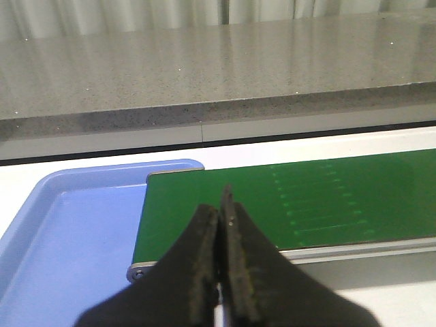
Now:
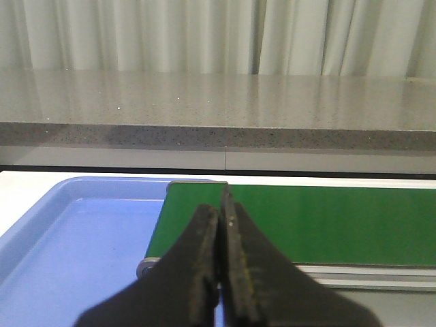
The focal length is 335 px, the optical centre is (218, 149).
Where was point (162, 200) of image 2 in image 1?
[143, 187]
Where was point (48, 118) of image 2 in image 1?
[17, 112]
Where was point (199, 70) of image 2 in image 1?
[167, 26]
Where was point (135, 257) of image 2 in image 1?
[126, 251]
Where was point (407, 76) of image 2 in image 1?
[379, 11]
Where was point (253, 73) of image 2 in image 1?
[223, 22]
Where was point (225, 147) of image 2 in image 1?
[200, 122]
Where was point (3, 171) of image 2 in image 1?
out of view
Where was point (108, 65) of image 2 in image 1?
[69, 30]
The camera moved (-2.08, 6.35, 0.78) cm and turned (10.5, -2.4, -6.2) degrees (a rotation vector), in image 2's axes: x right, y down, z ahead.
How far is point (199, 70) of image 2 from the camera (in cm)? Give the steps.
Match in image 1: (167, 26)
Lens distortion: small
With the camera's turn undone = (167, 26) rotated by (-10.5, 2.4, 6.2) degrees = (193, 89)
Parallax in y = 89 - 70 = 19 px
Pixels from centre = 89 - 149 = -60 px
Depth = (focal length · move down - pixels from centre · move ahead) / parallax = (335 · 6.35 - (-60) · 0.78) / 19 = (2127.25 - (-46.8)) / 19 = 2174.05 / 19 = 114.4 cm
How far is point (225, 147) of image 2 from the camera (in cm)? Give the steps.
Match in image 1: (200, 122)
Lens distortion: small
With the camera's turn undone = (200, 122) rotated by (-10.5, 2.4, 6.2) degrees = (214, 182)
Parallax in y = 182 - 147 = 35 px
Pixels from centre = 182 - 149 = 33 px
Depth = (focal length · move down - pixels from centre · move ahead) / parallax = (335 · 6.35 - 33 · 0.78) / 35 = (2127.25 - 25.74) / 35 = 2101.51 / 35 = 60.0 cm
